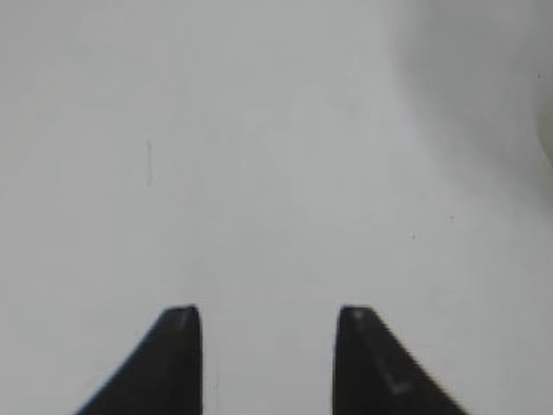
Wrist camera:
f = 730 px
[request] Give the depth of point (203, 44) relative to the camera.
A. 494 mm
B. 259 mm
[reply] A
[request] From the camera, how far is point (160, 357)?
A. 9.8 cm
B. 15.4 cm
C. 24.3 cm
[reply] A
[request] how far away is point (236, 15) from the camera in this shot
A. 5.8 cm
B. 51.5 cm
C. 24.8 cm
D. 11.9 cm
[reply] B
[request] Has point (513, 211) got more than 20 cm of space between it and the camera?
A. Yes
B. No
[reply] A
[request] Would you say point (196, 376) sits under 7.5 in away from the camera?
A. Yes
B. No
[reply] A
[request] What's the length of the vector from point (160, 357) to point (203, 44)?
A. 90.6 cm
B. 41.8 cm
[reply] B
